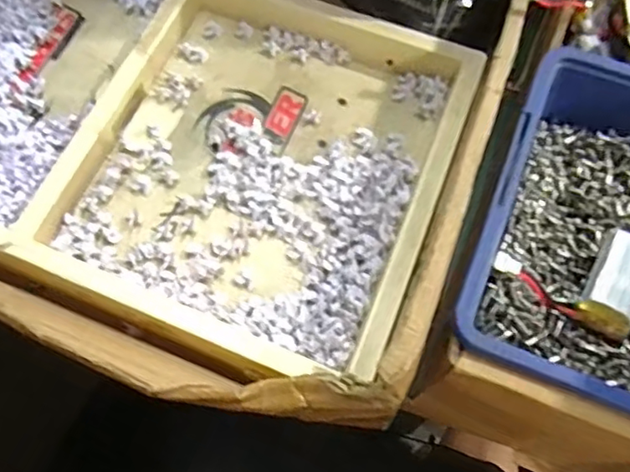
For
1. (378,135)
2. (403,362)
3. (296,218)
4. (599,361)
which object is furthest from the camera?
(378,135)

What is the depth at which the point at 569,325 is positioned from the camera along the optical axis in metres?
0.245

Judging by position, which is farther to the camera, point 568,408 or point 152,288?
point 152,288

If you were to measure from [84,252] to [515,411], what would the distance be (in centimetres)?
19.1

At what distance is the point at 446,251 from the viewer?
0.760 ft

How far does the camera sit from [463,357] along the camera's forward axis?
215 mm

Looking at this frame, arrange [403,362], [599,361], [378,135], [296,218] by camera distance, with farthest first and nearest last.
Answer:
[378,135] > [296,218] > [599,361] > [403,362]

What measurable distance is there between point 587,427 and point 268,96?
0.693 feet

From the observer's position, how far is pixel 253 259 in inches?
10.56

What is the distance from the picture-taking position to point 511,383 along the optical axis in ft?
0.707

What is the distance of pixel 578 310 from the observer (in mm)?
244

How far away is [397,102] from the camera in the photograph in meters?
0.322

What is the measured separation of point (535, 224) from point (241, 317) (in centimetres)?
12.9

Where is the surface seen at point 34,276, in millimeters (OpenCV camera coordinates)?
(-122, 18, 235)

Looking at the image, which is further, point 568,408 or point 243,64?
point 243,64

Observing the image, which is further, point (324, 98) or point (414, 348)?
point (324, 98)

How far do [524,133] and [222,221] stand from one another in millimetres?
133

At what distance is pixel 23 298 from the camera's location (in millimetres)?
239

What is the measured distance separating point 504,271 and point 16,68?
0.262 m

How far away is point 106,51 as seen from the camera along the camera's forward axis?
12.47 inches

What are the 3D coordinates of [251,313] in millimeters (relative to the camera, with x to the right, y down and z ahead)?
(-29, 35, 254)

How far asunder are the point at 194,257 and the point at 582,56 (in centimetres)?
18.6

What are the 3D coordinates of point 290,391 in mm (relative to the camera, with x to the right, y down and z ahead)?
(-10, 60, 220)
